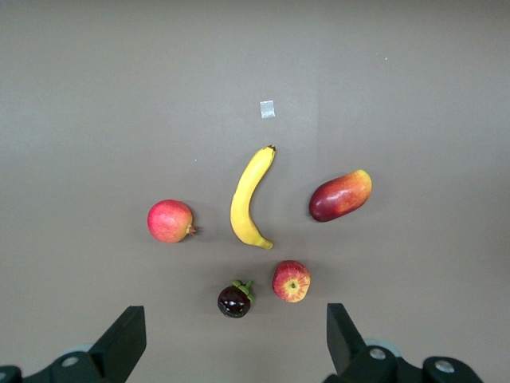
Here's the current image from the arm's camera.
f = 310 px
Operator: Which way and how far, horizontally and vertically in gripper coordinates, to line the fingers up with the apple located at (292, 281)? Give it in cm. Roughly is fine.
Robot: 7 centimeters to the right, then 12 centimeters down
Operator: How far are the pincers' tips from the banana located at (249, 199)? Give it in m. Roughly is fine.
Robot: 0.40 meters
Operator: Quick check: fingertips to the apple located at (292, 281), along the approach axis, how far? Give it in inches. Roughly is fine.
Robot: 14 inches
